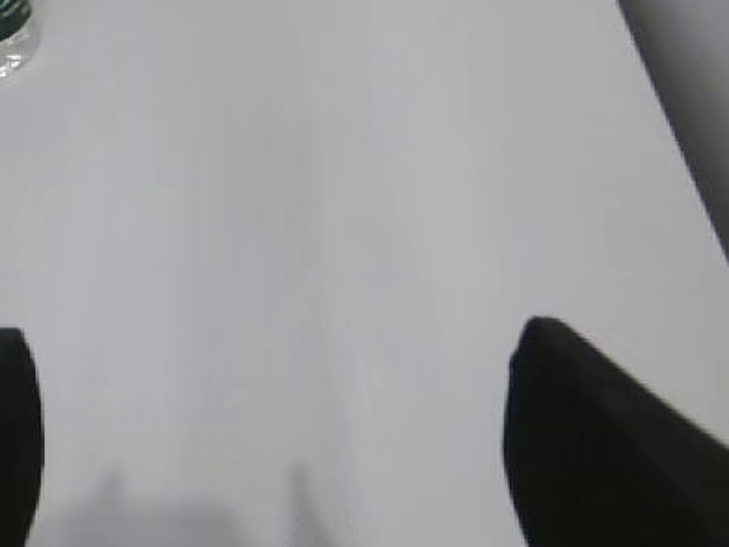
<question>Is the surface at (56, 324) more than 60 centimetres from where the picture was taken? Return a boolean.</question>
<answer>false</answer>
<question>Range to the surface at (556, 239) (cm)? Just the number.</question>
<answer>43.3</answer>
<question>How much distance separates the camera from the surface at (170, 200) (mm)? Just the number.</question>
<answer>423</answer>
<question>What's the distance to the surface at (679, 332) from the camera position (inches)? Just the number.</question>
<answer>16.2</answer>
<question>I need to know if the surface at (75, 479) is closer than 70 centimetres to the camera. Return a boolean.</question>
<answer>true</answer>
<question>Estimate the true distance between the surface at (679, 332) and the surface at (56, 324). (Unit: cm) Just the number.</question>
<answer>26.8</answer>
